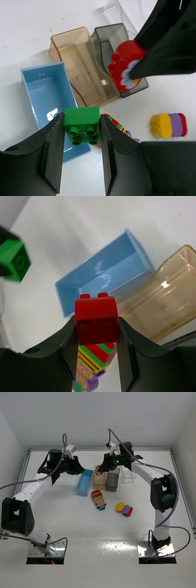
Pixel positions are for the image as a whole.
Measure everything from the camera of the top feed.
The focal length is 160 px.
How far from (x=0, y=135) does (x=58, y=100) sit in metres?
0.126

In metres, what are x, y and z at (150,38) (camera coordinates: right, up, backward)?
(0.069, 0.079, -0.214)

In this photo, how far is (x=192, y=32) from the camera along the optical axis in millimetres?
165

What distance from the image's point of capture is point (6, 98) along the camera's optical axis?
29.8 centimetres

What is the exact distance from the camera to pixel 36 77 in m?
0.307

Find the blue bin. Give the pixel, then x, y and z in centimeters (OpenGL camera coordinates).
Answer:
(46, 92), at (-10.8, 1.2, -32.9)

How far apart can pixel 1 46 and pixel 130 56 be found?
267 millimetres

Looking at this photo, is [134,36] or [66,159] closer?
[66,159]

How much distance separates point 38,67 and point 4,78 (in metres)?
0.095

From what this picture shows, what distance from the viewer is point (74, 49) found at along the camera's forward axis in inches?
14.77

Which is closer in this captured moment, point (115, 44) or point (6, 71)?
point (6, 71)

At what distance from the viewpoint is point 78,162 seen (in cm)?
33.5

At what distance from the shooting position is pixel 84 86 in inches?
14.55

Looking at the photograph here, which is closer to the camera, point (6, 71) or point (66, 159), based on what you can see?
point (66, 159)

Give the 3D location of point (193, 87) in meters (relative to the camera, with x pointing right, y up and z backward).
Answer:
(0.309, 0.034, -0.530)

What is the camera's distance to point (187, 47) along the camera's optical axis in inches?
7.04

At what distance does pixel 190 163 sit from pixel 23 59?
1.156 feet

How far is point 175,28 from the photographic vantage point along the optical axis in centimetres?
16.1
